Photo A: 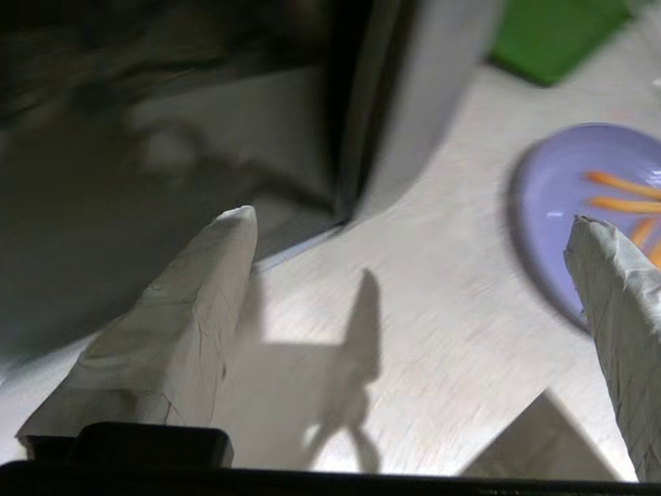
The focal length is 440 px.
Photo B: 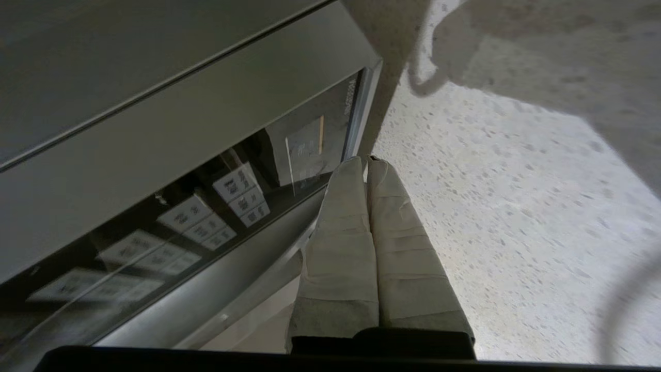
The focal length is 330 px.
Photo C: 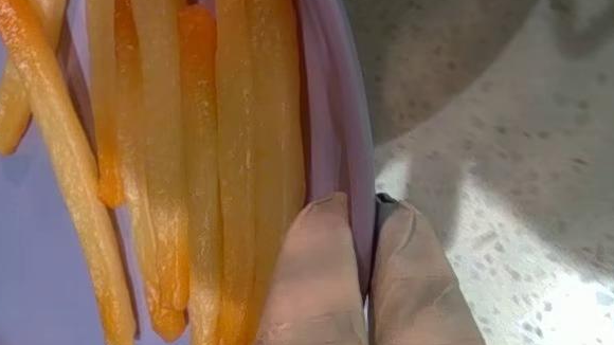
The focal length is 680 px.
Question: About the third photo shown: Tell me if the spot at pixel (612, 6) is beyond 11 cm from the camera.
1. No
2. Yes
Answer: 2.

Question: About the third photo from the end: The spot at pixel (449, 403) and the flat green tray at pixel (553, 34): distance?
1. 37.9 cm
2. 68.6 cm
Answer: 1.

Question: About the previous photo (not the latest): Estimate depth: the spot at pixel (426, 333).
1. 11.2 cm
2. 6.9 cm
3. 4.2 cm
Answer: 2.

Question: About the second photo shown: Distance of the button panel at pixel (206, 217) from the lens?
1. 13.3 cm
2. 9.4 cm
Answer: 1.

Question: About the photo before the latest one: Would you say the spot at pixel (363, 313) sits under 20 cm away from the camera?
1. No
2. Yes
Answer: 2.

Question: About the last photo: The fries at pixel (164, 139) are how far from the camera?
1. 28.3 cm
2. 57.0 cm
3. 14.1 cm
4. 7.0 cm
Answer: 3.

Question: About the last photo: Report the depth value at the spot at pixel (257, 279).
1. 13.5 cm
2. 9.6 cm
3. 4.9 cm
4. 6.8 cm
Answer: 1.

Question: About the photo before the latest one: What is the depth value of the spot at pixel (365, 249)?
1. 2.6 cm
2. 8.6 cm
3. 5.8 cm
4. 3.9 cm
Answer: 2.

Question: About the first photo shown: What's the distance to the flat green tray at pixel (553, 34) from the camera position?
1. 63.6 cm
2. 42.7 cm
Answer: 2.

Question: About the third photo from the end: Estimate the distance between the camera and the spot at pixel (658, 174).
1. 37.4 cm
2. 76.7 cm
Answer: 1.

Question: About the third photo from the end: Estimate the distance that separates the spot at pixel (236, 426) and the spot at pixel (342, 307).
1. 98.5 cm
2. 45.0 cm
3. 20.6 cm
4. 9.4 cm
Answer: 4.

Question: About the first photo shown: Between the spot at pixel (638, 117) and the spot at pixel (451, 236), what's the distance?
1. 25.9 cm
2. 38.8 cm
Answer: 1.

